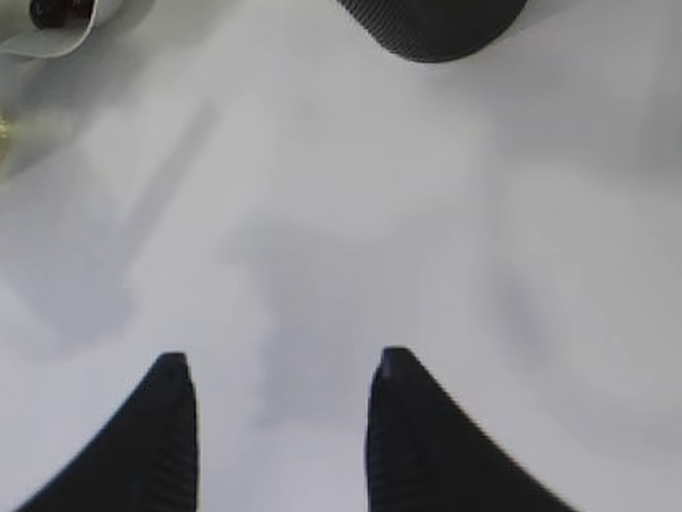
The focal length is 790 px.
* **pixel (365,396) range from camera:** 34 cm
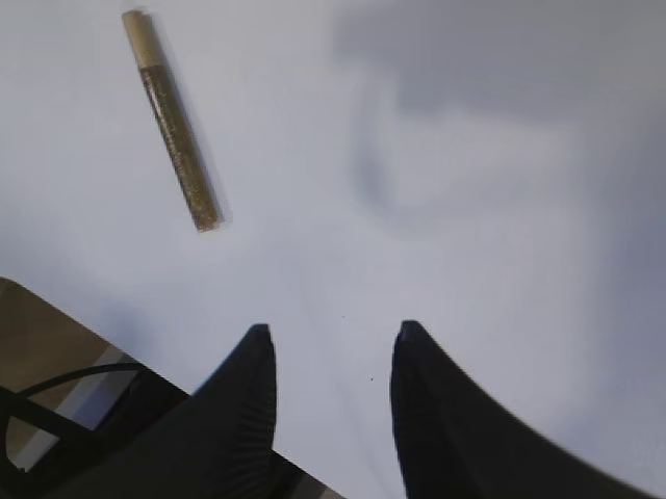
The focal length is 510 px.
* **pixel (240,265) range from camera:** 31 cm
